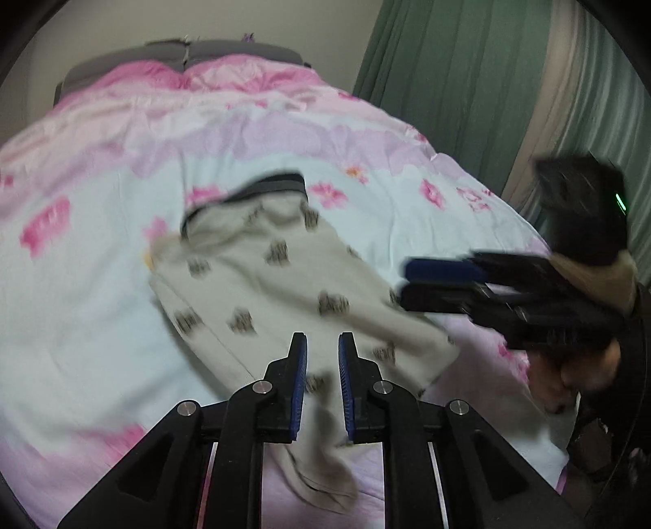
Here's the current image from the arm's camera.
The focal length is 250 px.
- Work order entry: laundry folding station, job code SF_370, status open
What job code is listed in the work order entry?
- SF_370
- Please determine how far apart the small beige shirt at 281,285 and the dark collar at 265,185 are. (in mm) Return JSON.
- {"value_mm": 103}
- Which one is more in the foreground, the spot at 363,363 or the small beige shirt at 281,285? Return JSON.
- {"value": "spot at 363,363"}
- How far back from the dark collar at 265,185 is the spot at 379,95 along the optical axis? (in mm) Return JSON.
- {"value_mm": 1510}
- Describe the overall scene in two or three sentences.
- A cream garment with a small repeated print and a dark band lies on a bed covered with pastel, flower-patterned bedding. Black gripper jaws reach in from the bottom, and another black gripper device is held by a hand at the right. A grey headboard and greenish curtains are in the background.
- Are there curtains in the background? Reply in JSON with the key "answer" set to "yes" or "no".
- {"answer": "yes"}
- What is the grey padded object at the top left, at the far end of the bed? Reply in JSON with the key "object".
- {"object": "headboard"}
